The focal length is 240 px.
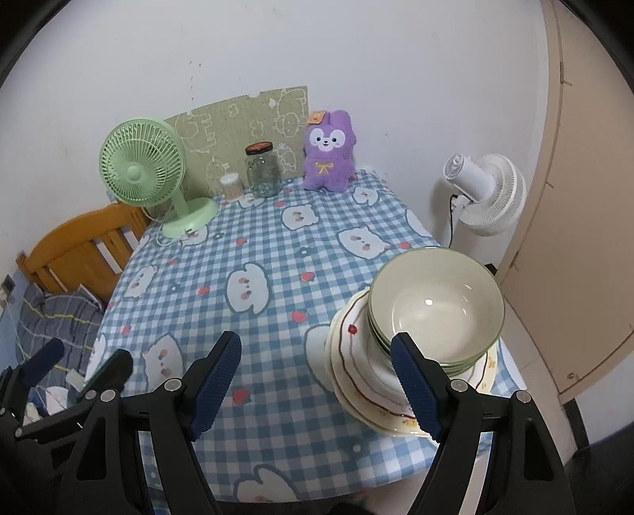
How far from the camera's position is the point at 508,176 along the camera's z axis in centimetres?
51.4

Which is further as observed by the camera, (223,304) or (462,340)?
(223,304)

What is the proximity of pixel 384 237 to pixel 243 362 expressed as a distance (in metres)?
0.340

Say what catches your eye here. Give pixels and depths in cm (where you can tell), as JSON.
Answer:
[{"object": "glass jar", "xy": [264, 170]}, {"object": "purple plush toy", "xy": [329, 155], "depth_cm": 55.4}, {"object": "green desk fan", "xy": [147, 174], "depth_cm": 38.1}, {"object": "small clear tub", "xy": [231, 186]}, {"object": "white fan", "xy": [484, 194], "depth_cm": 58.9}, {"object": "checked tablecloth", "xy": [277, 246], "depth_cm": 47.1}]

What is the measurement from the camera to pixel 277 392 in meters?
0.270

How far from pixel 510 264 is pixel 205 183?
1490 millimetres

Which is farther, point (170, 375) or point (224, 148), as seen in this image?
point (224, 148)

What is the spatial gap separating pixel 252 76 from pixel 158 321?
60.7 centimetres

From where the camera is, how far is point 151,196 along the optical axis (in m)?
0.428

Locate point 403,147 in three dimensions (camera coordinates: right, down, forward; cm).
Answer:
(28.0, -39.6, 67.2)

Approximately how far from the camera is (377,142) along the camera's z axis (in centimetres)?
65.0

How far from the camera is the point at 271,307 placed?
1.205 feet

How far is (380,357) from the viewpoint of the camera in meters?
0.263

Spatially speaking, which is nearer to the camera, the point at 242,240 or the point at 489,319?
the point at 489,319

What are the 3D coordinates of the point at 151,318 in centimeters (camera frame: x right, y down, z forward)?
(-29.6, 8.4, 36.5)

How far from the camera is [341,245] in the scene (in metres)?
0.455

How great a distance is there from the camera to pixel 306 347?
312mm

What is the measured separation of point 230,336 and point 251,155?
1.822 feet
